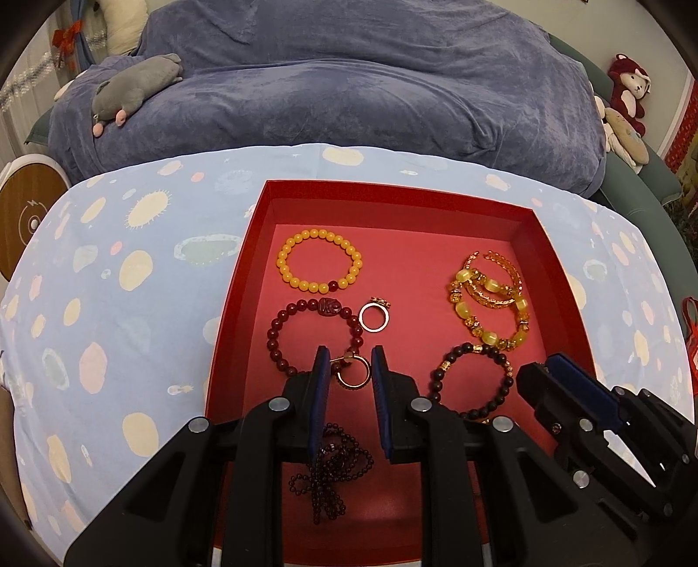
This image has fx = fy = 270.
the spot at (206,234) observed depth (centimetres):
22.4
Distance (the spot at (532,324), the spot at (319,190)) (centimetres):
21.1
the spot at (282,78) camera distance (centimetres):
62.1
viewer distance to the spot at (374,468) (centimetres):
13.3
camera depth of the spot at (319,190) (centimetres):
20.0
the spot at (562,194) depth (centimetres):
32.5
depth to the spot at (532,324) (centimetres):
19.2
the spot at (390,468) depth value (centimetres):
13.3
